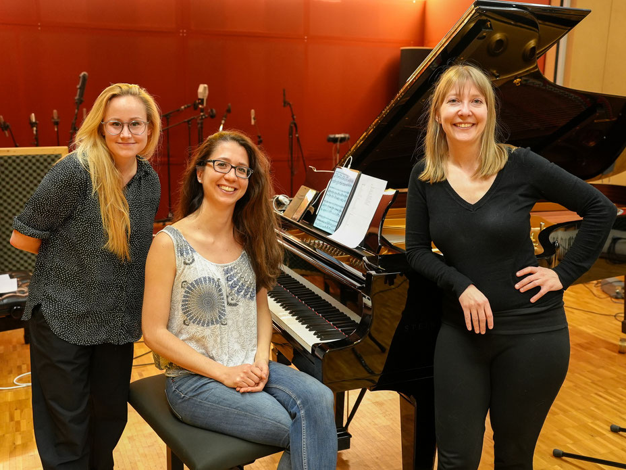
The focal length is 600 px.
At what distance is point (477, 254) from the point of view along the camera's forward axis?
181 centimetres

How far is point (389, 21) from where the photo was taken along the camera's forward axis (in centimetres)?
835

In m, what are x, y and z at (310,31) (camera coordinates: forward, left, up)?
(7.94, 0.03, 2.69)

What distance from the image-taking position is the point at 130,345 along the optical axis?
2099mm

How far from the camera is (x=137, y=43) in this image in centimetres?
715

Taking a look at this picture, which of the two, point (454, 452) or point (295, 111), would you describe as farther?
point (295, 111)

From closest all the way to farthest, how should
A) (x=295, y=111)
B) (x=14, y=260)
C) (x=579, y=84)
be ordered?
1. (x=14, y=260)
2. (x=579, y=84)
3. (x=295, y=111)

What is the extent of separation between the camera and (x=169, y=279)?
6.03 ft

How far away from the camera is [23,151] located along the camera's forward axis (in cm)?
425

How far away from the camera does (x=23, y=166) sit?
14.1 feet

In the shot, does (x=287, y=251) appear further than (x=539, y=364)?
Yes

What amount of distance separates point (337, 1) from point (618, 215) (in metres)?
5.90

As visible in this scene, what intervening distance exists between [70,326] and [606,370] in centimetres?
336

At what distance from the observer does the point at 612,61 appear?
20.9ft

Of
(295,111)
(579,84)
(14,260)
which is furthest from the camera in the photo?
(295,111)

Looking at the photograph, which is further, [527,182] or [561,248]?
[561,248]

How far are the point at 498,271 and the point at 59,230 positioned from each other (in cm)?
139

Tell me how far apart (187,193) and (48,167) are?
2.79 metres

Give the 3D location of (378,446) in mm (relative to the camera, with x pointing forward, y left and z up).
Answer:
(2945, -322, -1039)

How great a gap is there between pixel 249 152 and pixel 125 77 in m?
5.85

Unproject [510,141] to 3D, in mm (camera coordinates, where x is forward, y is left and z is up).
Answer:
(3401, -1123, 533)

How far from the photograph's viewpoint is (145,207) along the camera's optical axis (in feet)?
6.72

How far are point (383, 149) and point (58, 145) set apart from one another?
5197 millimetres
